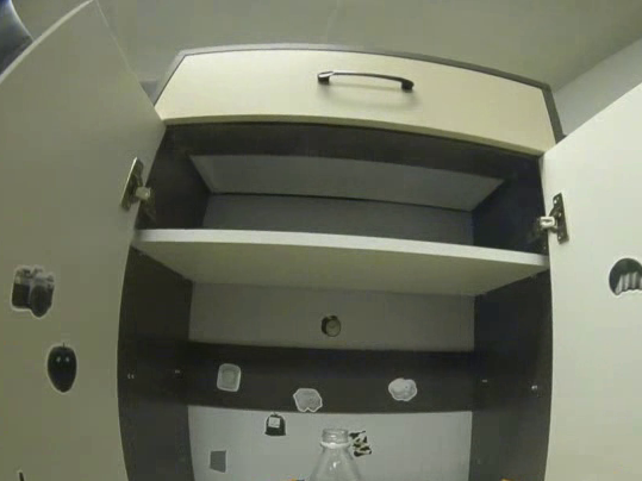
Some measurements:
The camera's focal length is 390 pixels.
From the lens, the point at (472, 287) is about 0.534 metres away.
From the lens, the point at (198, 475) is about 0.501 metres away.
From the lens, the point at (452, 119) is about 0.429 metres away.
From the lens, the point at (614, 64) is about 1.305 metres away.
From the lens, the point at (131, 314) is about 0.383 metres away.
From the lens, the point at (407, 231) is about 0.643 metres away.
